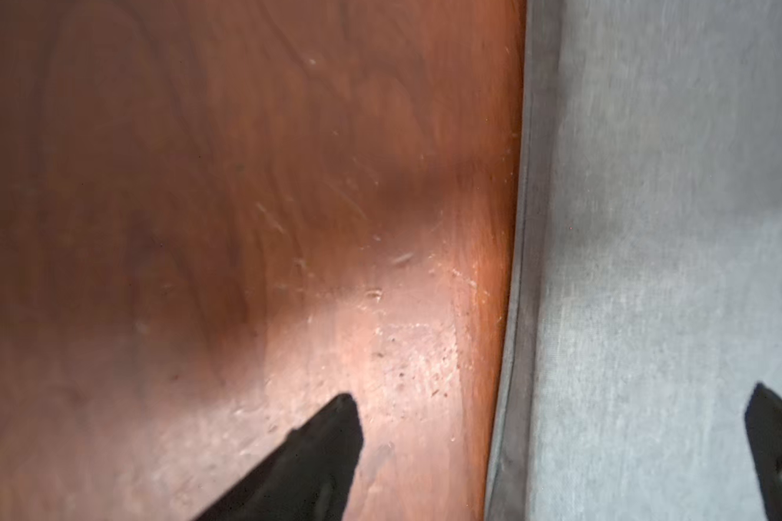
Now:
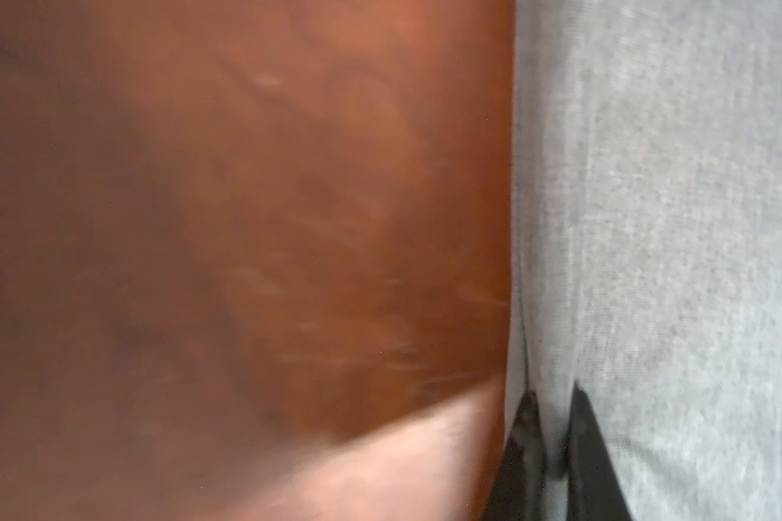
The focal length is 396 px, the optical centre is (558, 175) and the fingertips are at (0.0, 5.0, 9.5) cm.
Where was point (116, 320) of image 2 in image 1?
[142, 227]
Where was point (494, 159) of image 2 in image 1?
[472, 159]
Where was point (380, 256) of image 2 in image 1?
[372, 216]
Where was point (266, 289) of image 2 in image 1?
[275, 225]
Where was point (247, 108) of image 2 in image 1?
[293, 78]
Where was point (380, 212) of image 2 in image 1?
[380, 181]
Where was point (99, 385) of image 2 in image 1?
[110, 281]
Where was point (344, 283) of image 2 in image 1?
[339, 232]
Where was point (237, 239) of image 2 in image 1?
[261, 180]
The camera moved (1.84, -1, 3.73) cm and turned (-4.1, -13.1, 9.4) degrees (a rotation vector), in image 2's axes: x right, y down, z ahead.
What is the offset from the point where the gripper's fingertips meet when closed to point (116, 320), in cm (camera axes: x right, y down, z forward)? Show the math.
In image 1: (142, 227)
Lens distortion: small
Corrected for the turn = (142, 227) rotated by (4.1, 13.1, -9.4) degrees = (309, 240)
Parallax in x = 309 − 116 = 193 px
Pixels from centre = 309 − 558 = -249 px
Depth = (focal length × move right − pixels from centre × move ahead) ÷ parallax = (396 × 1.84 − (-249) × 3.73) ÷ 193 = (728.64 − (-928.77)) ÷ 193 = 1657.41 ÷ 193 = 8.6 cm
Right of the camera ≈ -9.6 cm
Down from the camera ≈ 2.9 cm
From the fingertips = (right, down, depth) − fingertips = (-9.6, 2.9, 8.6) − (0.0, 5.0, 9.5) = (-9.6, -2.1, -0.9) cm
Would closing now pinch that exact spot? no
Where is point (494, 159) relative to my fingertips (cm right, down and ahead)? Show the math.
In image 1: (472, 159)
Lens distortion: small
Corrected for the turn = (472, 159) rotated by (4.1, 13.1, -9.4) degrees = (560, 138)
Parallax in x = 560 − 494 = 66 px
Pixels from centre = 560 − 558 = 2 px
Depth = (focal length × move right − pixels from centre × move ahead) ÷ parallax = (396 × 1.84 − 2 × 3.73) ÷ 66 = (728.64 − 7.46) ÷ 66 = 721.18 ÷ 66 = 10.9 cm
Right of the camera = (x − centre x) × depth ÷ focal length = (494 − 558) × 10.9 ÷ 396 = -1.8 cm
Down from the camera = (y − centre y) × depth ÷ focal length = (159 − 175) × 10.9 ÷ 396 = -0.4 cm
From the fingertips = (right, down, depth) − fingertips = (-1.8, -0.4, 10.9) − (0.0, 5.0, 9.5) = (-1.8, -5.4, 1.4) cm
Would closing now pinch that exact spot? no
